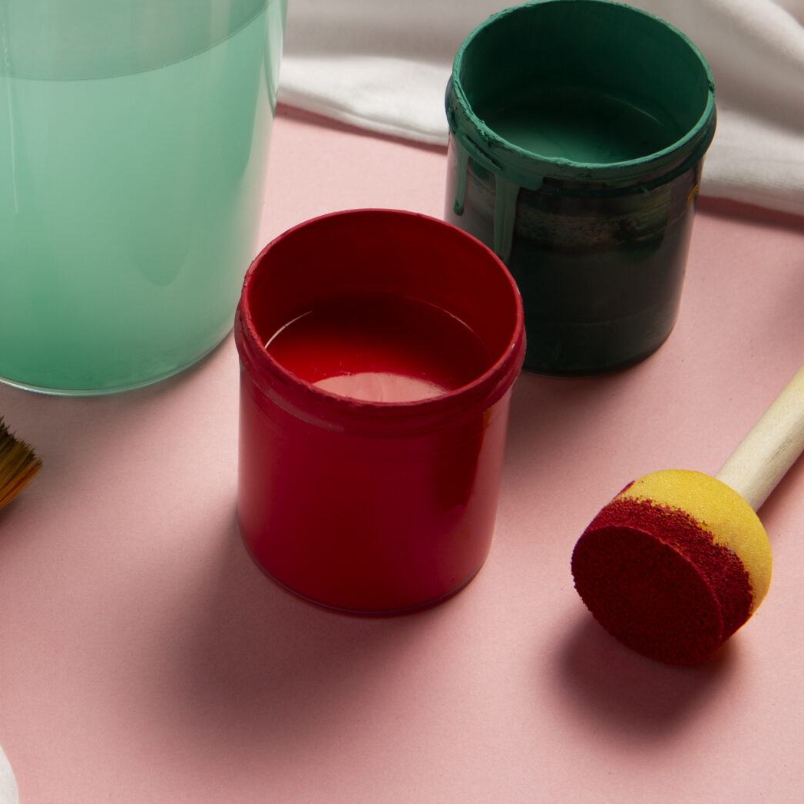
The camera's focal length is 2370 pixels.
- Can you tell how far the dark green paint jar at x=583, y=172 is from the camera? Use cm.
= 41.0
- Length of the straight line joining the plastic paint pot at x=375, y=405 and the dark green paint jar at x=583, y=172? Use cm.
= 6.4
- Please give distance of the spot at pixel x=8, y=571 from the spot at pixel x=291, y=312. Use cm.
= 6.8
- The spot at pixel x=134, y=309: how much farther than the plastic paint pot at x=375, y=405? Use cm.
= 5.9
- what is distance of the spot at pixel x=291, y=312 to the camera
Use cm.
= 41.5
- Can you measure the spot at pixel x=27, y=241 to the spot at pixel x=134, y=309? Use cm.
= 2.6
